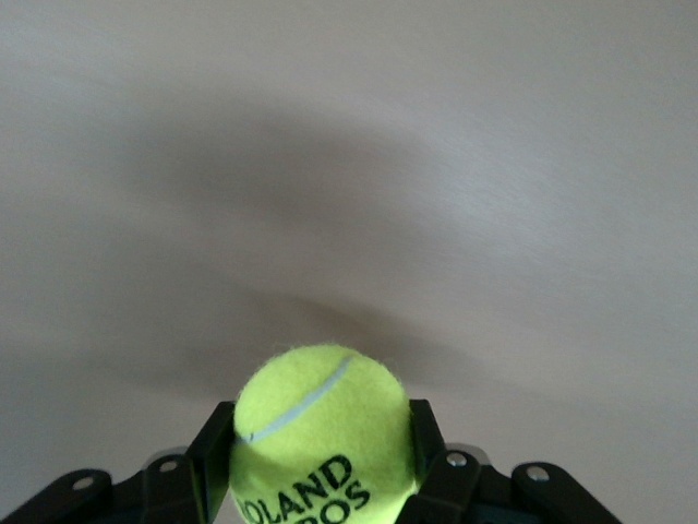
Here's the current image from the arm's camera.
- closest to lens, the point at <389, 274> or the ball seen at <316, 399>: The ball seen at <316, 399>
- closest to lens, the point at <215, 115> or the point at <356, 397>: The point at <356, 397>
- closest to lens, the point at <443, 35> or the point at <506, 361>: The point at <443, 35>
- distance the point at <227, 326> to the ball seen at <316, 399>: 84 millimetres
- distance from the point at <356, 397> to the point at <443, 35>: 142 millimetres
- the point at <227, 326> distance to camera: 193 millimetres
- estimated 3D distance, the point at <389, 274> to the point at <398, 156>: 51 millimetres
